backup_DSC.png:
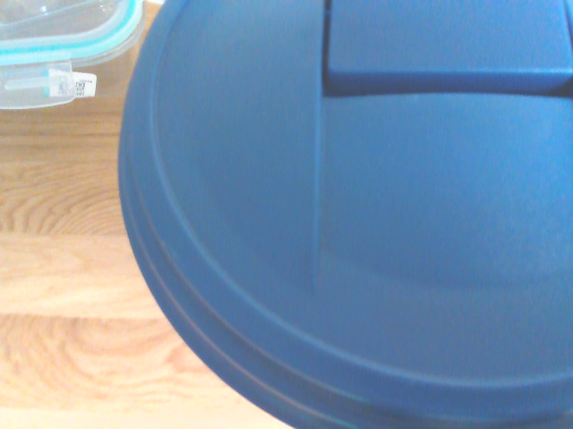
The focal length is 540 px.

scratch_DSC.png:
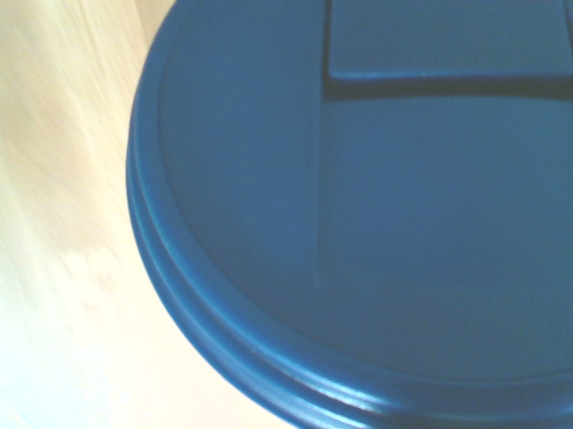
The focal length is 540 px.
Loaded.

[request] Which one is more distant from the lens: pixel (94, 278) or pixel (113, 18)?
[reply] pixel (94, 278)
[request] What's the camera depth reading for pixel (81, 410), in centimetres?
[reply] 45.6 cm
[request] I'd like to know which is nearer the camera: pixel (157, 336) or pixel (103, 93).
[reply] pixel (103, 93)
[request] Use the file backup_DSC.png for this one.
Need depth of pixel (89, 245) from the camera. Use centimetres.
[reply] 32.5 cm
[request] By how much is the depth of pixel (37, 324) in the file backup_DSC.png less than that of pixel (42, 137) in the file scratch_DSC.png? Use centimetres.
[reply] 6.7 cm
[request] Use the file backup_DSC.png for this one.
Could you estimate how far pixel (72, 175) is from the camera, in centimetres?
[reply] 34.5 cm
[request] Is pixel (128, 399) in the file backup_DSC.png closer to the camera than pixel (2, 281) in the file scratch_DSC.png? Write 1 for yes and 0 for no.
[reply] 1
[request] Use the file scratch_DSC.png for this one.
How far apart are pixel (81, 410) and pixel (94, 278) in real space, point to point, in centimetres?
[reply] 12.4 cm
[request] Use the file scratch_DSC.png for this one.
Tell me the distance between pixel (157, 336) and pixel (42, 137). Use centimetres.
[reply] 17.8 cm
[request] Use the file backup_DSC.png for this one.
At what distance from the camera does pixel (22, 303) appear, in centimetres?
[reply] 31.0 cm
